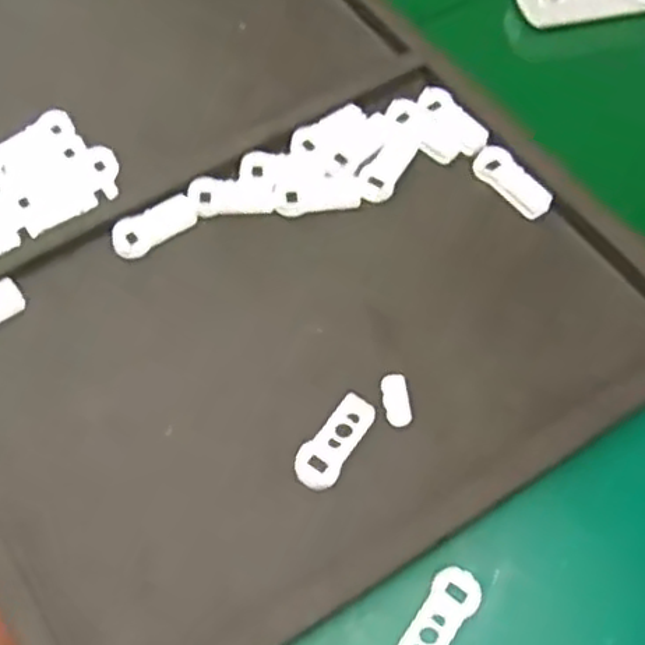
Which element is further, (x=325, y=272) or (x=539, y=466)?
(x=325, y=272)

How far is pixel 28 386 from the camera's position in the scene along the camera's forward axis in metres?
0.468

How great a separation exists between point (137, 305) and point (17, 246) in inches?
3.47

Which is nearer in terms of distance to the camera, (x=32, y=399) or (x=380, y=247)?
(x=32, y=399)

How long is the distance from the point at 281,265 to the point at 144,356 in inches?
4.21

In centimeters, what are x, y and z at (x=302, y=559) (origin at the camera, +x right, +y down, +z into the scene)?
(-1.1, 12.3, 43.6)

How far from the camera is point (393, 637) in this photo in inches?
17.18

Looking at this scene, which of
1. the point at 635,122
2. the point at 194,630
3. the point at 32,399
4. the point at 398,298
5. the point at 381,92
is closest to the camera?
the point at 194,630

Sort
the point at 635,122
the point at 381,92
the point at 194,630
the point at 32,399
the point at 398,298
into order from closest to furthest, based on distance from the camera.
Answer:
the point at 194,630 → the point at 32,399 → the point at 398,298 → the point at 381,92 → the point at 635,122

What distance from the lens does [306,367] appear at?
49.3 centimetres

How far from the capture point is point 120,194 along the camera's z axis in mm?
534

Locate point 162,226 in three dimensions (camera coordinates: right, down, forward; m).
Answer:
(-0.104, -0.062, 0.530)

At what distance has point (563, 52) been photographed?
0.673m

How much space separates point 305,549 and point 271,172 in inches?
9.75

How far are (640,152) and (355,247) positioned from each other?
0.259m

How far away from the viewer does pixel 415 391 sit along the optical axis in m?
0.489

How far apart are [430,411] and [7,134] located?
33.5cm

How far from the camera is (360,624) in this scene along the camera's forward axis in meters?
0.439

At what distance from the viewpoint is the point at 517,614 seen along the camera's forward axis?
1.468 ft

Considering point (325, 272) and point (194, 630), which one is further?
point (325, 272)

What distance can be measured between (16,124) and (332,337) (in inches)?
10.41

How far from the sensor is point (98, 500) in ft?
1.445

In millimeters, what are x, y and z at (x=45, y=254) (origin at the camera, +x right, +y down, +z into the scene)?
(-175, -43, 510)
